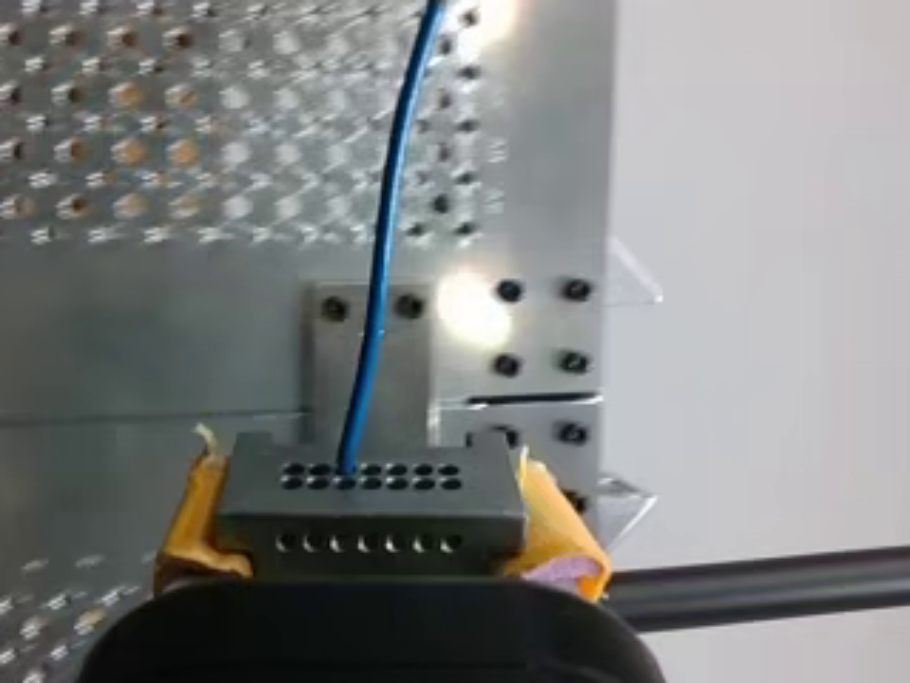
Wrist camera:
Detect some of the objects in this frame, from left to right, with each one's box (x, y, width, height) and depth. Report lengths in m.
1. metal bracket: [307, 285, 125, 167]; 0.343 m
2. clear plastic piece: [594, 472, 63, 77]; 0.388 m
3. clear plastic piece: [606, 236, 59, 71]; 0.375 m

